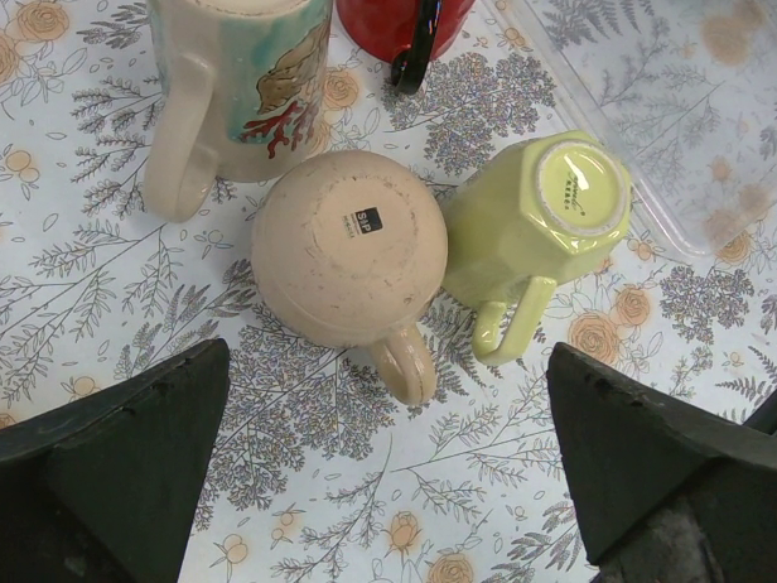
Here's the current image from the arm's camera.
1. Select the object closer to the gripper's fingertips: the yellow-green mug at x=536, y=213 or the red mug at x=403, y=14.
Options: the red mug | the yellow-green mug
the yellow-green mug
2. How far should the beige mug at x=351, y=245 move left/right, up/down and forward/back, in the camera's frame, to reach where the red mug at x=403, y=14 is?
Options: 0.02 metres to the right, 0.14 metres up and 0.08 metres forward | 0.02 metres to the right, 0.14 metres down and 0.08 metres forward | 0.02 metres to the left, 0.14 metres up and 0.08 metres forward | 0.02 metres to the left, 0.14 metres down and 0.08 metres forward
0.02 metres to the right, 0.14 metres up and 0.08 metres forward
